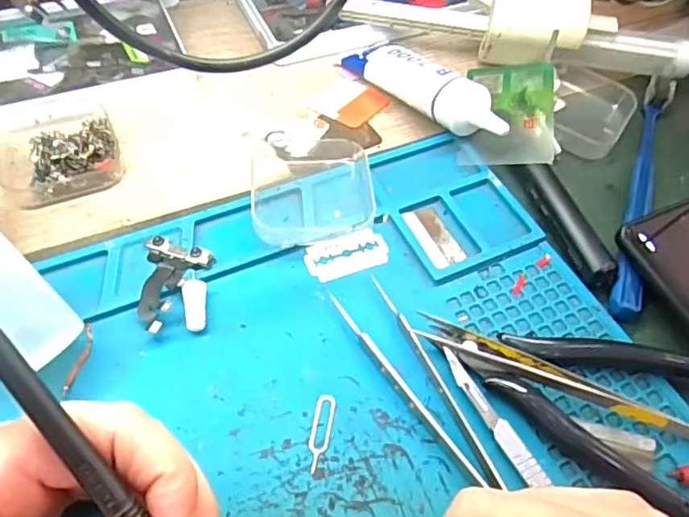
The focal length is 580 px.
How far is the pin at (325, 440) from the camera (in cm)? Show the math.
Edges: (328, 394), (311, 475)
True size ≈ 3.4 cm
Size in the image = √((328 - 311)² + (475 - 394)²) = 83 px
Distance from the camera = focal length × true size / size in the image = 580 × 3.4 / 83 = 23.8 cm
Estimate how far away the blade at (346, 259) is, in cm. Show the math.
Edges: (306, 268), (386, 242)
True size ≈ 4.3 cm
Size in the image = √((386 - 306)² + (268 - 242)²) = 84 px
Distance from the camera = focal length × true size / size in the image = 580 × 4.3 / 84 = 29.7 cm
